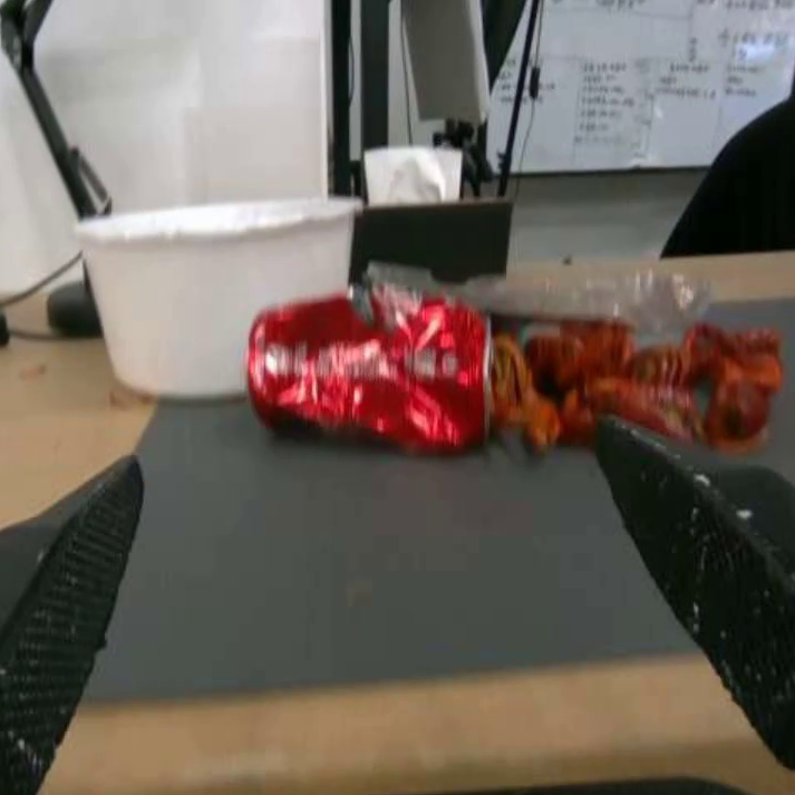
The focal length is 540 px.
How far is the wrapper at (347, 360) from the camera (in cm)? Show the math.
Actual size ≈ 13.8 cm
Opposite edges: (248, 346), (489, 381)
Size in pixels = √((489 − 248)² + (381 − 346)²) = 244 px
Distance from the camera = focal length × actual size ÷ size in pixels = 540 × 13.8 ÷ 244 = 30.5 cm
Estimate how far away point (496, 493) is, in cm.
27.4
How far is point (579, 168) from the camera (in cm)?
248.1
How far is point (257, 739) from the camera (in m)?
0.164
